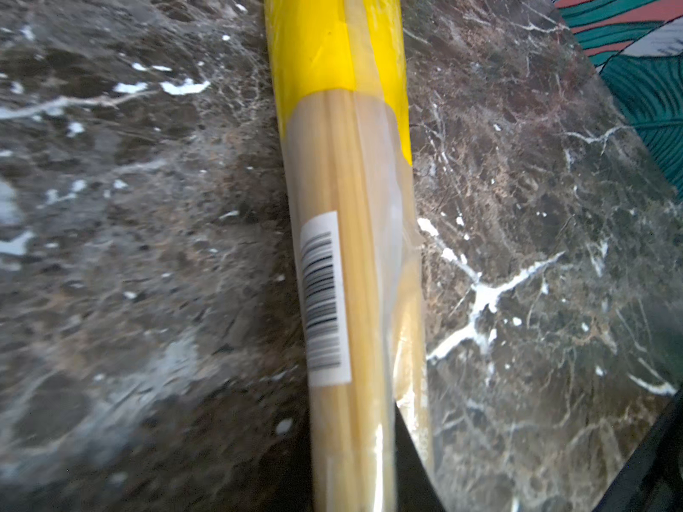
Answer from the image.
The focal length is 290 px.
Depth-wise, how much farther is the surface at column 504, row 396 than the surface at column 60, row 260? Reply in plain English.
How much farther the surface at column 504, row 396 is than the surface at column 60, row 260 from the camera: 4.9 cm.
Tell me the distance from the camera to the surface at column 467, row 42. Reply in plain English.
From the viewpoint of this photo, the surface at column 467, row 42 is 27.3 cm away.
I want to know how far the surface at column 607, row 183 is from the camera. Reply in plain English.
The distance between the camera and the surface at column 607, row 183 comes out to 28.8 cm.
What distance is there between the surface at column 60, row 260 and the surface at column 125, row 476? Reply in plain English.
Straight-line distance, the surface at column 60, row 260 to the surface at column 125, row 476: 6.8 cm.
